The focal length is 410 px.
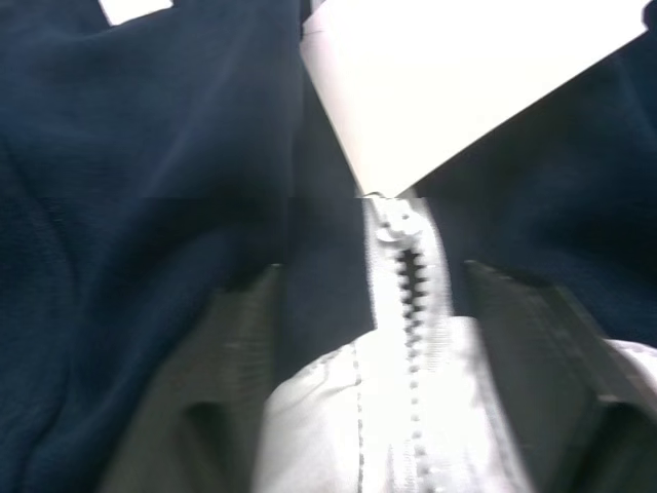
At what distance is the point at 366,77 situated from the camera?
101 mm

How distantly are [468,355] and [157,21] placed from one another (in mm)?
131

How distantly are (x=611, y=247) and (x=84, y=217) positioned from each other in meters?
0.12

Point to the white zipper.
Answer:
[411,307]

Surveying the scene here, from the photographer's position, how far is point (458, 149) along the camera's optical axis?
94 millimetres

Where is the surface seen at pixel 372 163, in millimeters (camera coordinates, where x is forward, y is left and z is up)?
(105, -11, 22)

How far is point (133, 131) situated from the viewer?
104 millimetres

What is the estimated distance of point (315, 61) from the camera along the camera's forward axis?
0.11 meters

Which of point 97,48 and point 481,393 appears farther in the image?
point 97,48

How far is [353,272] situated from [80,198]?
68mm

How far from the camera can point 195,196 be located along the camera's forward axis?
0.09m

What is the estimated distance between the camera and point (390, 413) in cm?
8.5

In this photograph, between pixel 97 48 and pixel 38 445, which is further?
pixel 97 48

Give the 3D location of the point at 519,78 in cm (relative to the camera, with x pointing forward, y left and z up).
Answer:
(8.3, -4.0, 3.5)

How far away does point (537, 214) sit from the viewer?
0.10 meters

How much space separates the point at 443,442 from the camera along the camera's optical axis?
0.08 m
